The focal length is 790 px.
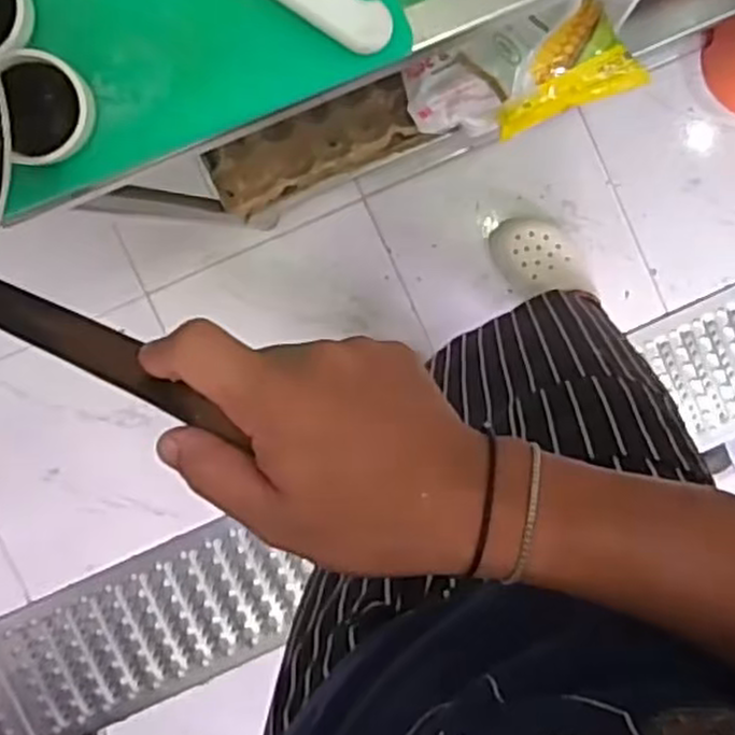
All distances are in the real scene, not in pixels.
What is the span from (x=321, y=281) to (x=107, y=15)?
2.701 ft

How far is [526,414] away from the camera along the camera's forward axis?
0.670 metres

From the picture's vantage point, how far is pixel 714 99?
1194mm

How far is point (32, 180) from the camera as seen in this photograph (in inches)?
20.48

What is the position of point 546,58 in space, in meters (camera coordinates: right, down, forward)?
(0.195, -0.340, 0.820)

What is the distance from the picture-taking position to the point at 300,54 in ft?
1.660

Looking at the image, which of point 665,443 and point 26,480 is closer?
point 665,443

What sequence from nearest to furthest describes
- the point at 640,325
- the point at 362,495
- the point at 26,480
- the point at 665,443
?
the point at 362,495 → the point at 665,443 → the point at 640,325 → the point at 26,480

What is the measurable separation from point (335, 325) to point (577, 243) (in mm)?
426

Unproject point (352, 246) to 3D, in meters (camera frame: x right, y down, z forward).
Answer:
(-0.022, -0.201, 1.311)

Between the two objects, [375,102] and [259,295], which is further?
[259,295]

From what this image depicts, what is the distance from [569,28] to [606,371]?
38.6cm

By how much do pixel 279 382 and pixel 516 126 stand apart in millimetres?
648

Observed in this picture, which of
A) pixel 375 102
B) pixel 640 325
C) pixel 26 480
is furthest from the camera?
pixel 26 480

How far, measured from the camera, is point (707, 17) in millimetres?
991

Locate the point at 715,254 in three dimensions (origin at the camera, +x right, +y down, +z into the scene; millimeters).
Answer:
(587, -189, 1256)

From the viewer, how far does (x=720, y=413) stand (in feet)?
4.223

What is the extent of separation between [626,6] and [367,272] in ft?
1.936

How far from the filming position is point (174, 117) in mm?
528

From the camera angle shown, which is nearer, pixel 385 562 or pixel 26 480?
pixel 385 562

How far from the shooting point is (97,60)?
519 mm

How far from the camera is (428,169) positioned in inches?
50.17

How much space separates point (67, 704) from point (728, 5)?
1492 millimetres
